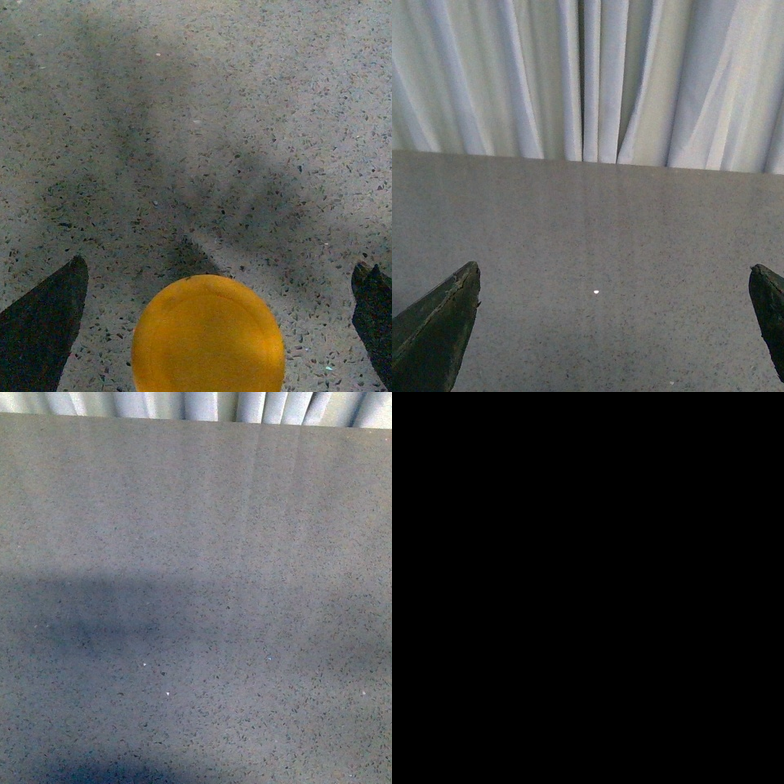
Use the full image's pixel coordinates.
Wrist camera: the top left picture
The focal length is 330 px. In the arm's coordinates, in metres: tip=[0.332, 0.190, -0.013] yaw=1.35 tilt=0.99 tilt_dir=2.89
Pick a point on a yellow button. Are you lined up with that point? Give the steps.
Yellow button: pixel (208, 336)
Where the gripper would land if lowered straight down: (199, 298)
Error right in the picture: about -0.005 m, after correcting for the viewing angle (in raw pixels, the point is right of the landing spot)
Error up in the picture: about -0.021 m
Picture right, in the arm's axes = (cos(yaw), sin(yaw)) = (cos(1.35), sin(1.35)) = (0.219, 0.976)
Picture up, in the arm's axes = (-sin(yaw), cos(yaw)) = (-0.976, 0.219)
Move = error right * picture right + error up * picture up = -0.005 * (0.219, 0.976) + (-0.021) * (-0.976, 0.219) = (0.019, -0.009) m
Target = tip + move = (0.332, 0.190) + (0.019, -0.009) = (0.351, 0.181) m
Length of the move = sqrt(0.019^2 + (-0.009)^2) = 0.021 m
Lined up (within 0.02 m)? 0.021 >= 0.02, so no
